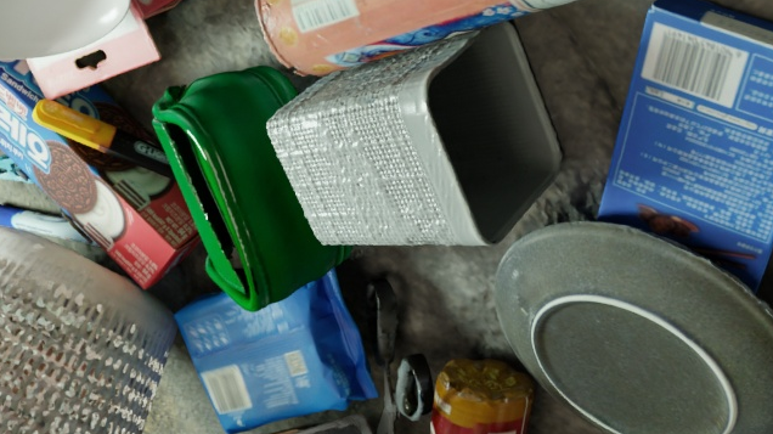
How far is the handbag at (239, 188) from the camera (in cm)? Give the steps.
Edges: (206, 76), (288, 296)
Actual size ≈ 13.7 cm
Apparent size = √((288 - 206)² + (296 - 76)²) = 235 px
Focal length ≈ 1120 px
Distance from the camera = focal length × actual size / apparent size = 1120 × 13.7 / 235 = 65.3 cm
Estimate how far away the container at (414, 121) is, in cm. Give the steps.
Edges: (295, 195), (548, 112)
Actual size ≈ 13.7 cm
Apparent size = √((548 - 295)² + (195 - 112)²) = 266 px
Distance from the camera = focal length × actual size / apparent size = 1120 × 13.7 / 266 = 57.7 cm
